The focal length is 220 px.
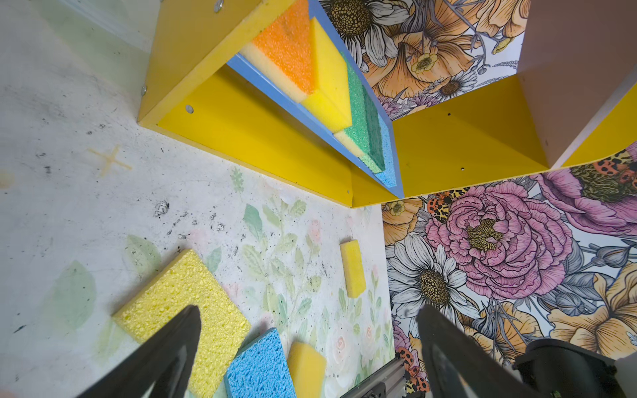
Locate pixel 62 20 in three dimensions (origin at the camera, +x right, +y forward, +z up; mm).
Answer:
(-218, 195, 140)

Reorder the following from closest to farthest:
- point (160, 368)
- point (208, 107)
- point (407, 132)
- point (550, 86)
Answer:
point (160, 368) → point (208, 107) → point (550, 86) → point (407, 132)

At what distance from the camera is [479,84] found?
68.6cm

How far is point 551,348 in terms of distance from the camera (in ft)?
0.946

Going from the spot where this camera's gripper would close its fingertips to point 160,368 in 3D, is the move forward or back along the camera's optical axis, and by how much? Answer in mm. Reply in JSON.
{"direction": "back", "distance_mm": 26}

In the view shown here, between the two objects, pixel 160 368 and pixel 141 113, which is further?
pixel 141 113

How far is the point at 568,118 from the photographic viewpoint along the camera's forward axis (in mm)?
306

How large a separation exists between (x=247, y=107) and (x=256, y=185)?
0.369 ft

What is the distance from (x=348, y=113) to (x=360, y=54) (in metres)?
0.458

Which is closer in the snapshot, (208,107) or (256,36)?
(256,36)

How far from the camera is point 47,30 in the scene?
0.187 meters

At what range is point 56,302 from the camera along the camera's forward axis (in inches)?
6.44

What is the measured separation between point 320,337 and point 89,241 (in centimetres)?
36.7

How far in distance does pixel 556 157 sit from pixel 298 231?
0.447 metres

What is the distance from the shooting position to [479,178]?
1.515 feet

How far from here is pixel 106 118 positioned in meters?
0.208

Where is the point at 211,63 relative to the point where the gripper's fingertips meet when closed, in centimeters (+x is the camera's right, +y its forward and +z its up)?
(-7.2, 6.9, 13.8)

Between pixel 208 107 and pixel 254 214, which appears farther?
pixel 254 214

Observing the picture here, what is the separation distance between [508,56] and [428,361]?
2.682 feet

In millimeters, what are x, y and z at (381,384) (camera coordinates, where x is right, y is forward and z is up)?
(174, 551, -446)

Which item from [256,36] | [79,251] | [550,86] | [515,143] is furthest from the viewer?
[515,143]

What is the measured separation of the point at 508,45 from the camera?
0.579 metres

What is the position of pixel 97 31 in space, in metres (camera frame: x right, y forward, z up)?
(-0.206, 0.215, 0.144)

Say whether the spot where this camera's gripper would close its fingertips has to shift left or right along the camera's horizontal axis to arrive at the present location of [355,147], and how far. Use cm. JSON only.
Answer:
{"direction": "right", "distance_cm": 5.9}

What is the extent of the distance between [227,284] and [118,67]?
0.249 metres

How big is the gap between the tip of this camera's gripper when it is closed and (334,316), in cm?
41.4

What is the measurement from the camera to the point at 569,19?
25.4cm
